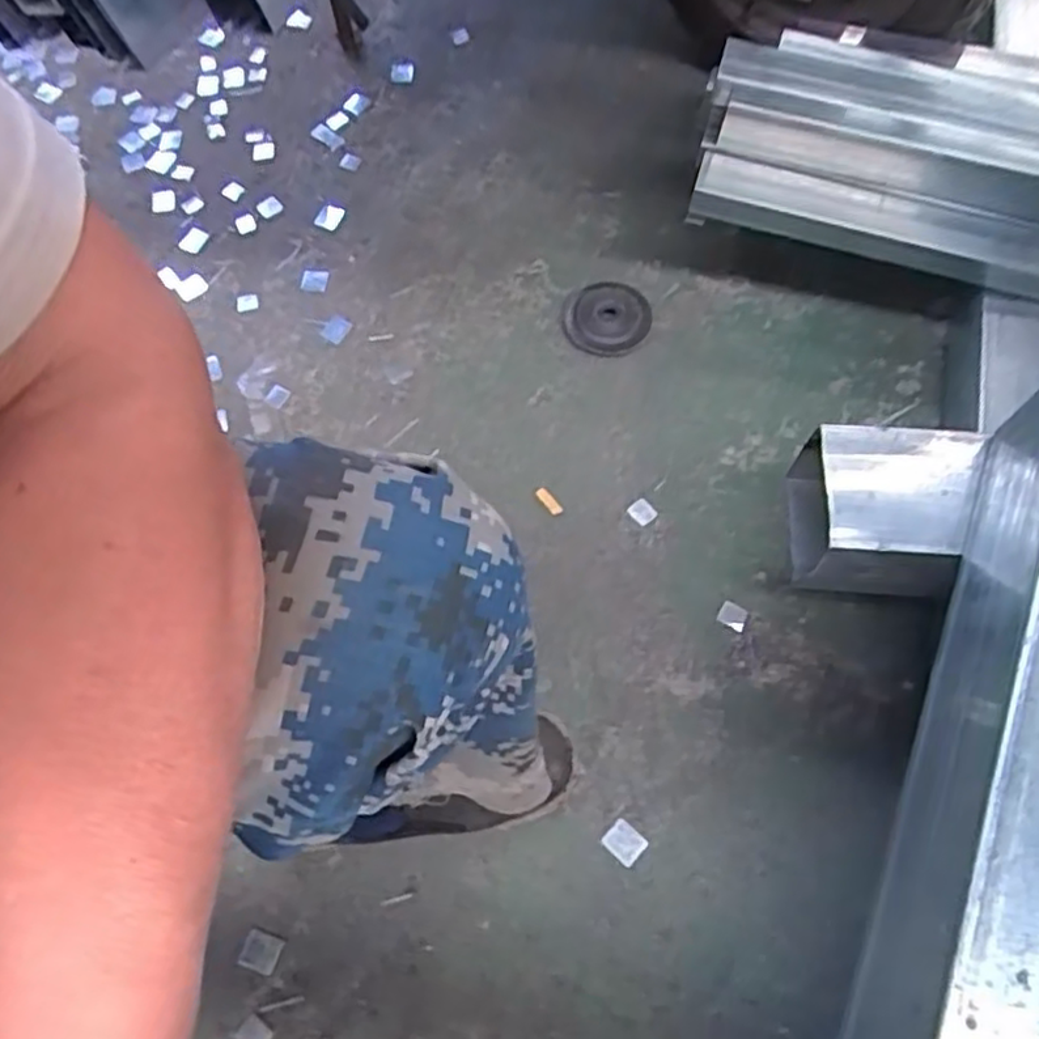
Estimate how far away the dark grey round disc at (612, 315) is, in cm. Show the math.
Edge pixels: (562, 319), (652, 319)
True size ≈ 9.5 cm
Size in pixels = 652 - 562 = 90 px
Focal length ≈ 800 px
Distance from the camera = focal length · true size / size in pixels = 800 · 9.5 / 90 = 84.4 cm
